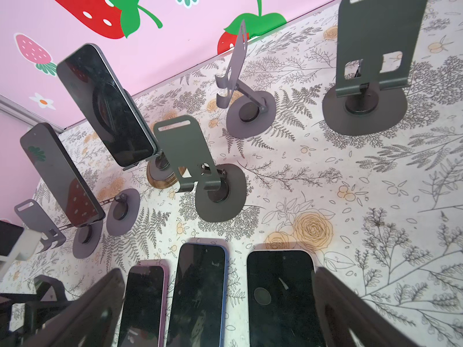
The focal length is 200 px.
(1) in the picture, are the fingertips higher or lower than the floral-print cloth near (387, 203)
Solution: The fingertips are lower in the picture.
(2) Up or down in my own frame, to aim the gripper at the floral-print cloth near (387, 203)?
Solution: Move down.
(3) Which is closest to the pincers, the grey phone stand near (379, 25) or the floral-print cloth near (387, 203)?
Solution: The floral-print cloth.
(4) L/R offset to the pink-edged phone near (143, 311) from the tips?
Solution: Around 9.6 cm left.
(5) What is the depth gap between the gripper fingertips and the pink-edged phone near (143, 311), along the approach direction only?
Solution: 8.9 cm more.
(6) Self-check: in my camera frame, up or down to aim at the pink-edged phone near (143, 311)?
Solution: Down, in the image.
